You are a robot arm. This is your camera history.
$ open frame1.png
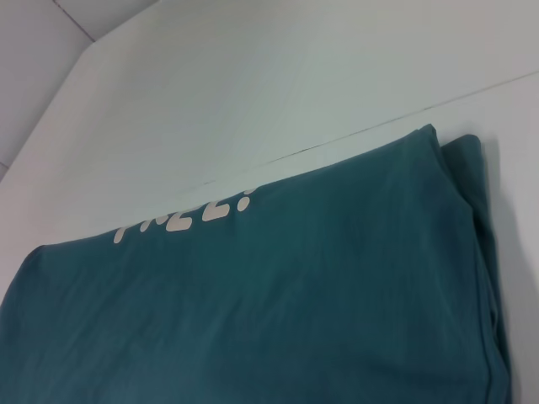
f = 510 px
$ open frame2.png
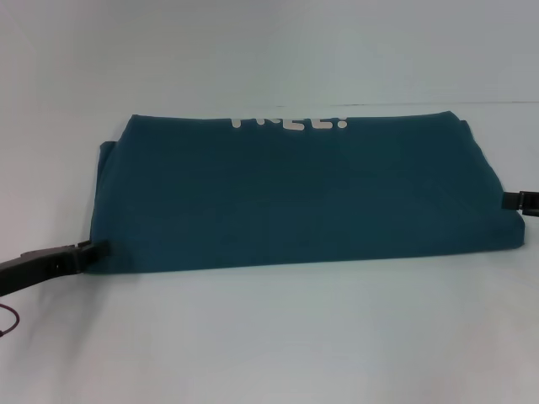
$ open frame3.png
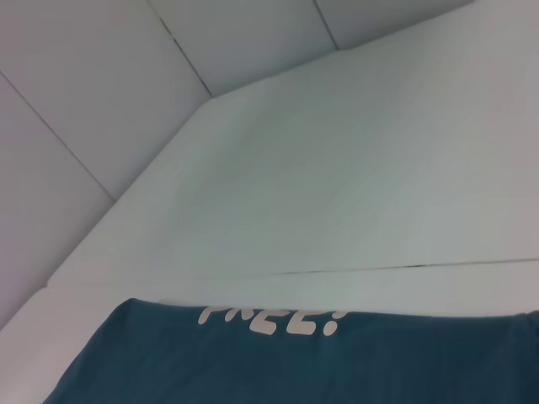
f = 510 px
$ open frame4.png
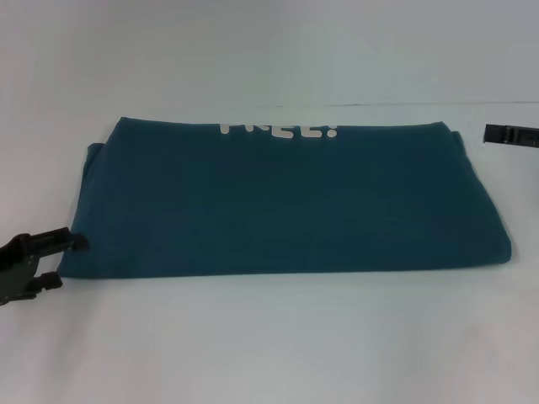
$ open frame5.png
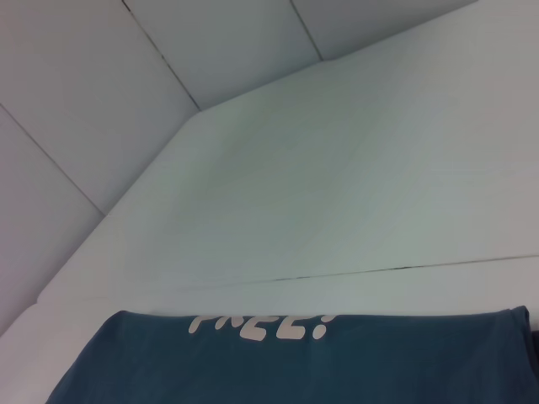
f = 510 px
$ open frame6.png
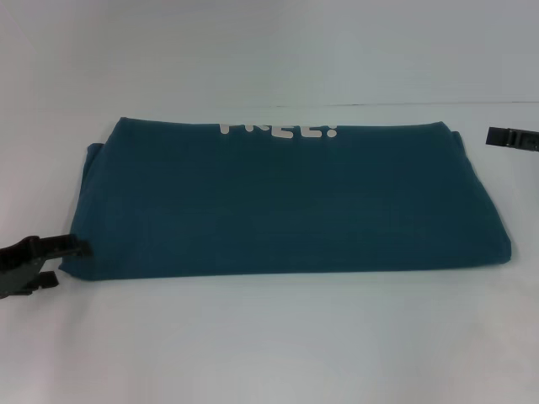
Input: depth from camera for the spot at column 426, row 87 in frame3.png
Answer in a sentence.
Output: The spot at column 426, row 87 in frame3.png appears at a camera distance of 0.694 m.
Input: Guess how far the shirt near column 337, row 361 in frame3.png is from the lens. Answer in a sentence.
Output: From the lens, the shirt near column 337, row 361 in frame3.png is about 0.411 m away.
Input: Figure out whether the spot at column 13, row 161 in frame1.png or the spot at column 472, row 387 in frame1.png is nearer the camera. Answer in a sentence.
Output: For the spot at column 472, row 387 in frame1.png versus the spot at column 13, row 161 in frame1.png, closer to the camera is the spot at column 472, row 387 in frame1.png.
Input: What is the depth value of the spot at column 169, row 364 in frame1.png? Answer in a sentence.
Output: From the lens, the spot at column 169, row 364 in frame1.png is about 0.380 m away.
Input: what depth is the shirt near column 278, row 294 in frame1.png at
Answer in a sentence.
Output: The z-distance from the camera to the shirt near column 278, row 294 in frame1.png is 0.356 m.
